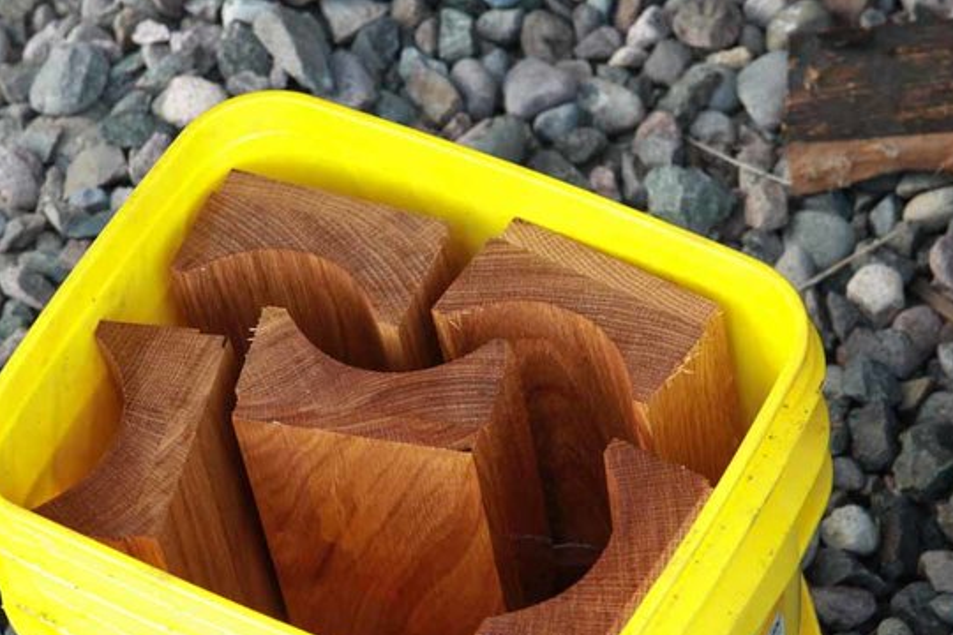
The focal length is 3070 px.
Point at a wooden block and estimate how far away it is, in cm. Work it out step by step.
Position in the image: (394, 493)
Edges: (260, 323), (486, 616)
Span in pixels = √((486 − 260)² + (616 − 323)²) = 370 px
True span ≈ 14.3 cm
Depth = focal length × true span / span in pixels = 3070 × 14.3 / 370 = 118.7 cm
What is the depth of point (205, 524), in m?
1.195
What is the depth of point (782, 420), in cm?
113.8
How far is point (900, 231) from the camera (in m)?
1.545
